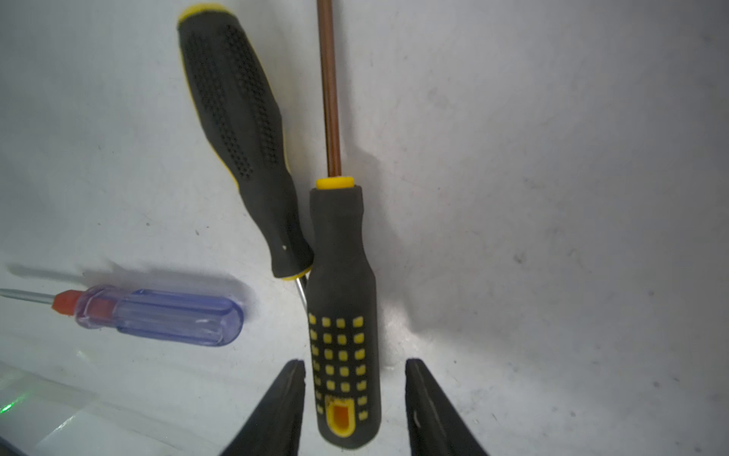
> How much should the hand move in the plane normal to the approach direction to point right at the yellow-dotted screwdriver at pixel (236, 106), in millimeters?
Left by 36 millimeters, up by 84 millimeters
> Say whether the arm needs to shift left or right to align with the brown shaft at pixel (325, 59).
Left
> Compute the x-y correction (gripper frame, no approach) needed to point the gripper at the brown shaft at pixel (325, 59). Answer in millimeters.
Left by 11 millimeters, up by 97 millimeters
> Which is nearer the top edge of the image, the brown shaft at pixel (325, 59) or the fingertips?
The brown shaft at pixel (325, 59)
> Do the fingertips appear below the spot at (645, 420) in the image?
No
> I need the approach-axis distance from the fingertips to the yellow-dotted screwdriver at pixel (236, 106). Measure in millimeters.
20 millimeters
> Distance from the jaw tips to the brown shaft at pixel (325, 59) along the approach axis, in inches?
1.4 inches
